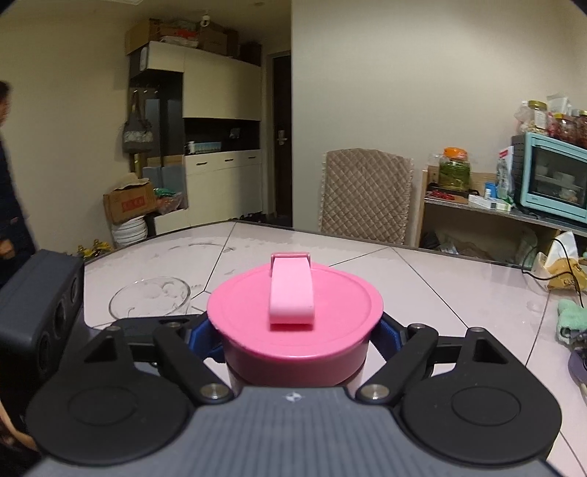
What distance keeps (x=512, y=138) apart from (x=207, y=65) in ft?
8.067

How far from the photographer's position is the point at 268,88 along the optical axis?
2790mm

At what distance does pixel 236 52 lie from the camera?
226.6 cm

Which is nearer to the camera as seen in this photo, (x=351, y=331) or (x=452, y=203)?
(x=351, y=331)

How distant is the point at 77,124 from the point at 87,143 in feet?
0.615

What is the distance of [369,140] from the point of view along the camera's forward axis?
1.220m

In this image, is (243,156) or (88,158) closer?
(88,158)

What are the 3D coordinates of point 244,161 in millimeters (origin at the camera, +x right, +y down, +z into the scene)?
(-540, -950, 2843)

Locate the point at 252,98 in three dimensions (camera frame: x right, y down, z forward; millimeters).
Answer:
(-469, -1666, 2682)

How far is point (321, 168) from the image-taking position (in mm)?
1411

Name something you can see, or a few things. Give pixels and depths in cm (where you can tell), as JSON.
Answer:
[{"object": "teal oven", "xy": [554, 180]}, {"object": "green cloth", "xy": [572, 319]}, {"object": "pink cap", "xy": [295, 312], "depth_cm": 10.3}, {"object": "quilted chair", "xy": [365, 195], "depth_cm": 118.5}, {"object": "clear glass", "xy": [150, 303]}]

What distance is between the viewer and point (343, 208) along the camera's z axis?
124.2 centimetres

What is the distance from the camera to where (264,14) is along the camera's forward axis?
5.955 ft

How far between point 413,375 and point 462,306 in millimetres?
368

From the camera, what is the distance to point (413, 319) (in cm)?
33.6

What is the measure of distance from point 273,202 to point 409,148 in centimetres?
227.6

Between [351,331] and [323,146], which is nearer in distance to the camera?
[351,331]

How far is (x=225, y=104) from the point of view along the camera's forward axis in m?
2.390
